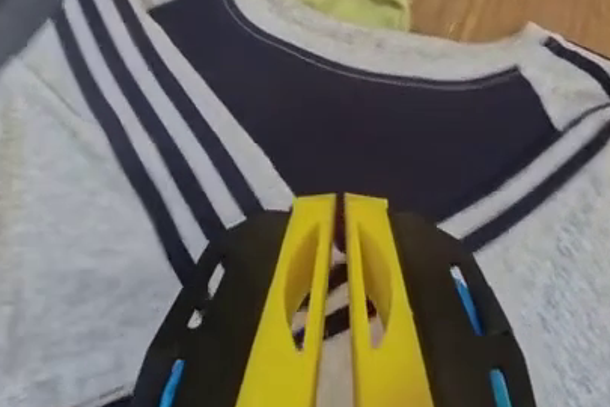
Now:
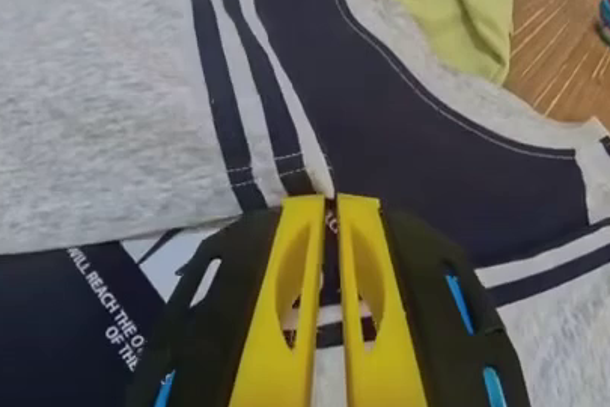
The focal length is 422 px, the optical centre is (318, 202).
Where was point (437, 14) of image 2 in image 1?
out of view
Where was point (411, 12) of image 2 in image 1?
out of view
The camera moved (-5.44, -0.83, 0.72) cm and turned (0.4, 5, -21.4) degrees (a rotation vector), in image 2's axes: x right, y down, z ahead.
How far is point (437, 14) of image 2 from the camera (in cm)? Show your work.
Same point in image 1: out of view, so can't triangulate
Depth ≈ 30.2 cm
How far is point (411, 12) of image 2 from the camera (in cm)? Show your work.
Same point in image 1: out of view, so can't triangulate
Depth ≈ 29.7 cm
